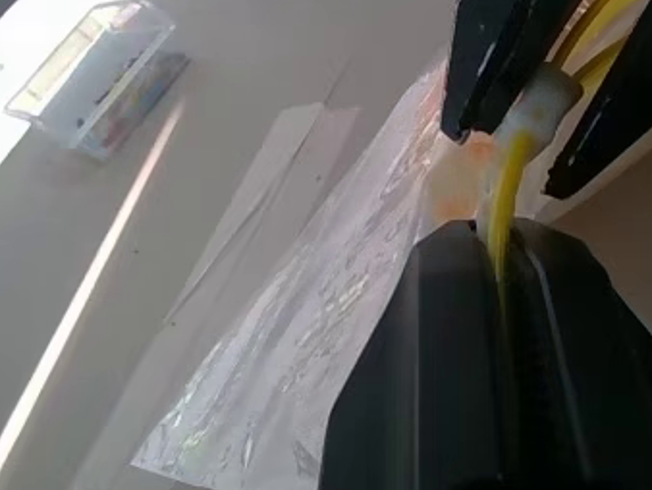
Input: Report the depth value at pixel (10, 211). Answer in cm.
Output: 54.6 cm.
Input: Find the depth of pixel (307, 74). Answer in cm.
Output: 36.8 cm.
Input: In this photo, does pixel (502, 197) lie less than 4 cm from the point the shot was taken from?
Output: No.
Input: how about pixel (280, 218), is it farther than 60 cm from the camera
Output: No.
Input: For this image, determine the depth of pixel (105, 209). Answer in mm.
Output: 440 mm.
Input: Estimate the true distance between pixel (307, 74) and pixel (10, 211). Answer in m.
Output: 0.278 m.
